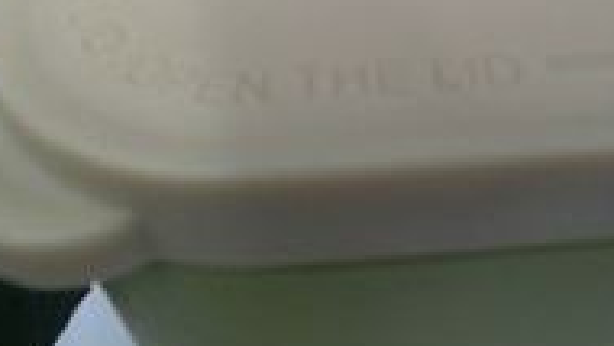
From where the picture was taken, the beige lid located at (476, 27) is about 3.1 cm away.
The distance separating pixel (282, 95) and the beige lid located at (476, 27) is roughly 0.9 cm.
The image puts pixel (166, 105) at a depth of 3.1 cm.
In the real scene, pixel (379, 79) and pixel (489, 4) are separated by 0.6 cm, point to point.
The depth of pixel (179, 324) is 3.6 cm.
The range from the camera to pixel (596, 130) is 2.8 cm.
